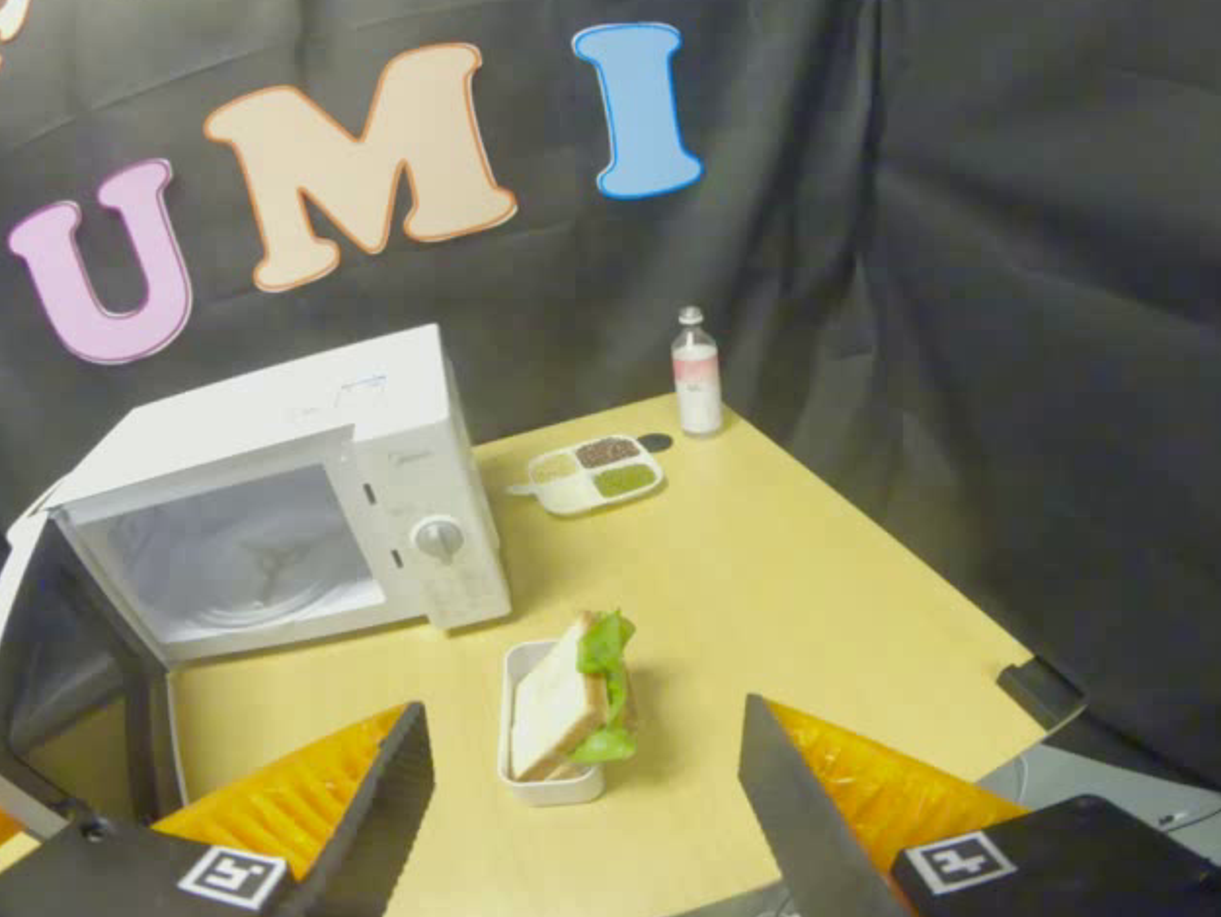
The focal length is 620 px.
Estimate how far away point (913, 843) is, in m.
0.072
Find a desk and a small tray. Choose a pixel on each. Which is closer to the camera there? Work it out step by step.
Desk: at (810, 615), depth ≈ 51.4 cm
Small tray: at (595, 475), depth ≈ 78.3 cm
Compare the depths: 51.4 < 78.3
Closer to the camera: desk
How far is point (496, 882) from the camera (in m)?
0.323
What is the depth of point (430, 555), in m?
0.510
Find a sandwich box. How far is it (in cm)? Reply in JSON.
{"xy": [562, 722], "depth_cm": 35.2}
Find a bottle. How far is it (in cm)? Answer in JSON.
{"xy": [697, 373], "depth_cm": 79.2}
